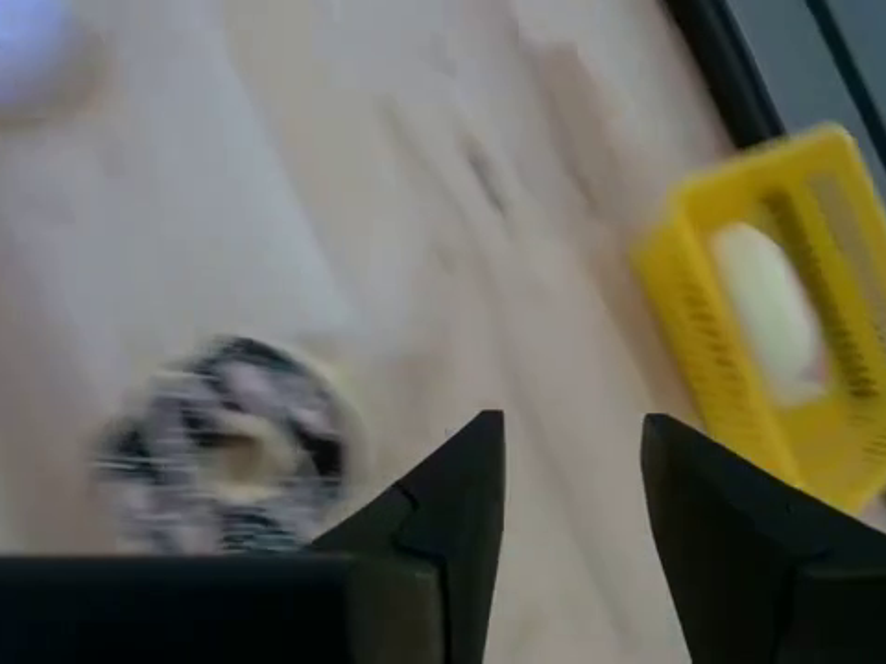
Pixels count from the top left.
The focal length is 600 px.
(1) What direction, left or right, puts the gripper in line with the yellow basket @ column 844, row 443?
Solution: right
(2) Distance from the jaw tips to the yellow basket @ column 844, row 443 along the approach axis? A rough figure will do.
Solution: roughly 17 centimetres
